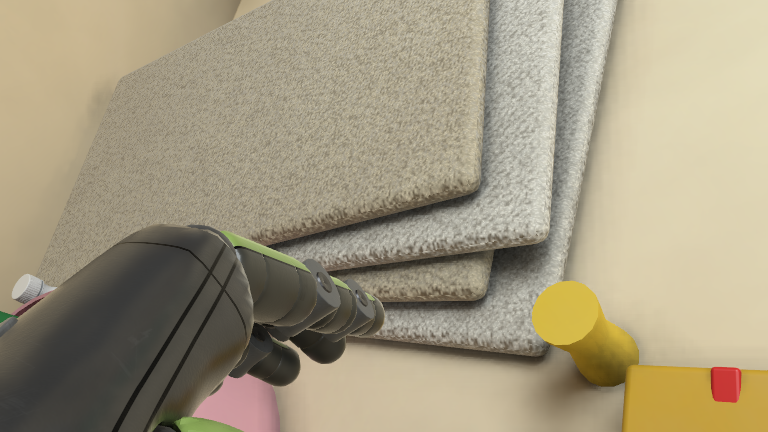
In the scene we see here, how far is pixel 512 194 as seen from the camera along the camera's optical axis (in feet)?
1.933

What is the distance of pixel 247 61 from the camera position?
0.936 metres

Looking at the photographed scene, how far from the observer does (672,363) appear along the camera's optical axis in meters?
0.520

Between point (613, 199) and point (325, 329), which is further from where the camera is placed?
point (613, 199)

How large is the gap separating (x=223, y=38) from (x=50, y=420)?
3.289 ft

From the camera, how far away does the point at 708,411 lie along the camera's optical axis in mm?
430

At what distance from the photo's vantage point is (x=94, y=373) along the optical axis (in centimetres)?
9.0

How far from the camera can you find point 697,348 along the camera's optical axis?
1.690 feet

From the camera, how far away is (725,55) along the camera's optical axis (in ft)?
2.061

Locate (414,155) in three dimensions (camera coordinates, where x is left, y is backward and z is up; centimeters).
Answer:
(-2.9, -64.5, 5.8)

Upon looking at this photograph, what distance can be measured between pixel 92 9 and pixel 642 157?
99.6 cm

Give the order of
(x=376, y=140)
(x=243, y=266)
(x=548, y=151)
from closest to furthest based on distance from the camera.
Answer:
(x=243, y=266) < (x=548, y=151) < (x=376, y=140)

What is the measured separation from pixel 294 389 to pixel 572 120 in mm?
401

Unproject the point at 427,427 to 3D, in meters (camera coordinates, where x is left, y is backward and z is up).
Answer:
(-0.039, -0.614, -0.192)

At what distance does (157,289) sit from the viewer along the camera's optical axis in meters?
0.111

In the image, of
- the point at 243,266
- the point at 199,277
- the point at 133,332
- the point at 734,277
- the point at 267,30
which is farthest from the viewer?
the point at 267,30

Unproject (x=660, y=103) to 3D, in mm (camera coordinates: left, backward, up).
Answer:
(-262, -643, 107)

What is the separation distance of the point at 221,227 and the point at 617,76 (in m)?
0.457

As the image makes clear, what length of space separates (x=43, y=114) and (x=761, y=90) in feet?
3.379

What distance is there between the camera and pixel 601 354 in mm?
506

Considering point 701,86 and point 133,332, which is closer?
point 133,332

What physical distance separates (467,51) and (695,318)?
0.327m

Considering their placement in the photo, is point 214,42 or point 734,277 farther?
point 214,42
